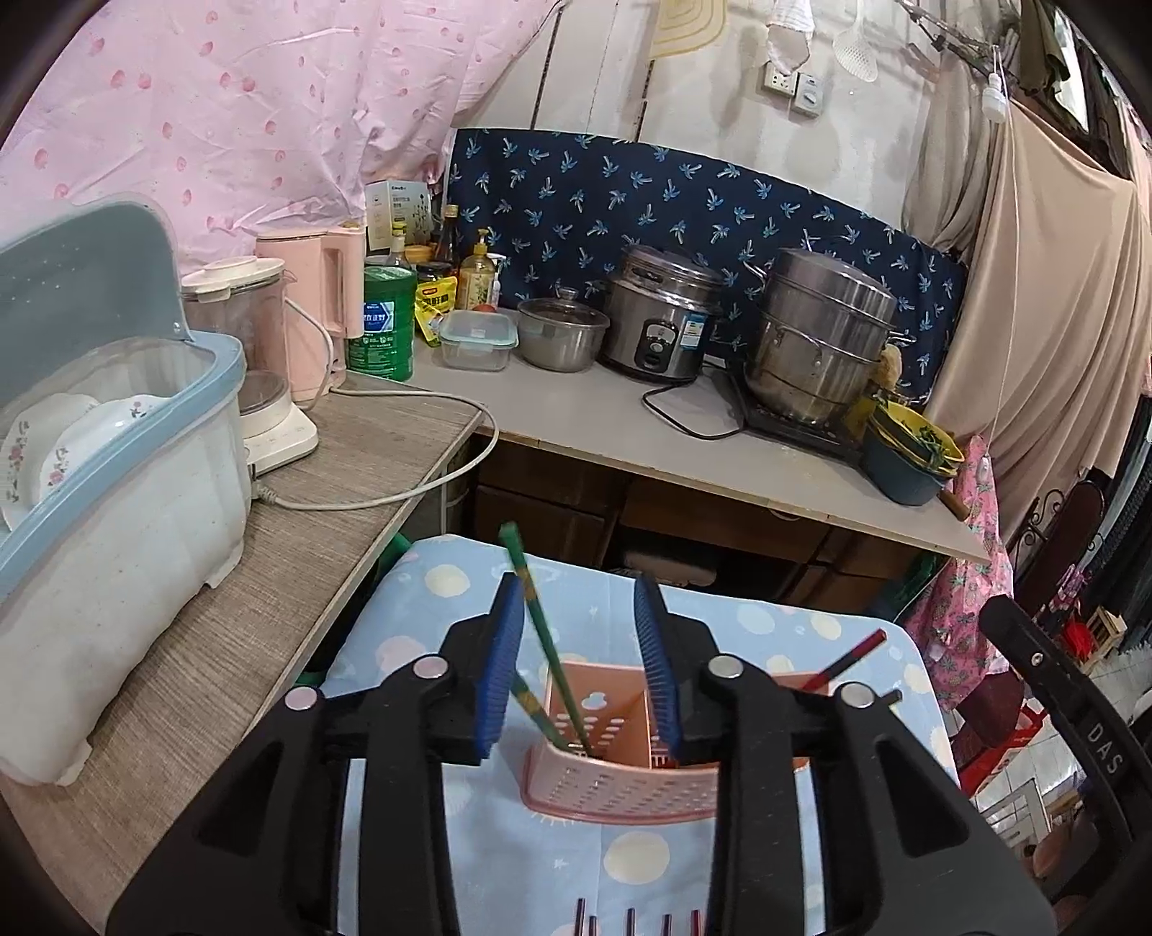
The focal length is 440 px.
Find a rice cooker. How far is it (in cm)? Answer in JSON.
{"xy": [662, 310], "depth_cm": 81.3}
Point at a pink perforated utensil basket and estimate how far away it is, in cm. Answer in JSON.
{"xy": [638, 785], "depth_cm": 20.1}
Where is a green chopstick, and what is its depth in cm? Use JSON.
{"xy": [525, 697], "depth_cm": 16.7}
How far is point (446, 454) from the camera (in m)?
0.516
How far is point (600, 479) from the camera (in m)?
0.801
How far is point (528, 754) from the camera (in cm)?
30.0
